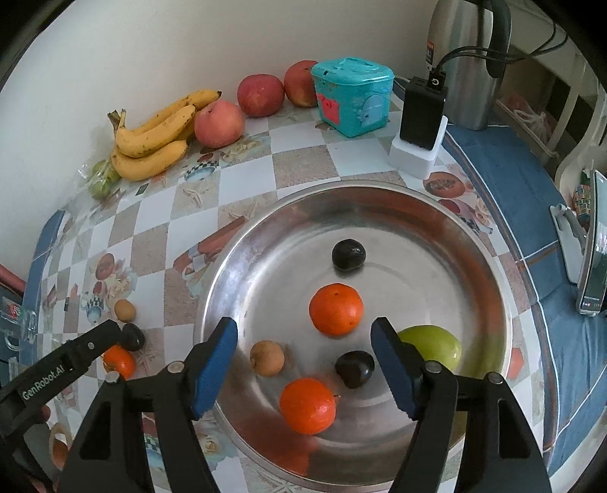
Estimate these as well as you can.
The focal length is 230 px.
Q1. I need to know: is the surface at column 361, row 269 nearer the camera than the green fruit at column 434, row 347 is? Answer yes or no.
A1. No

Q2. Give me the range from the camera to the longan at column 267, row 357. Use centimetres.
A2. Around 15cm.

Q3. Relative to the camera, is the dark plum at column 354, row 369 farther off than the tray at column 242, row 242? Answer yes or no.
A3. No

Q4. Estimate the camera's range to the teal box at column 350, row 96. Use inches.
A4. 8in, roughly.

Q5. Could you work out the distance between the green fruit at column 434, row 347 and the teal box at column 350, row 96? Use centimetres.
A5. roughly 24cm

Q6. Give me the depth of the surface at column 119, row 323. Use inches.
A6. Maybe 8in.

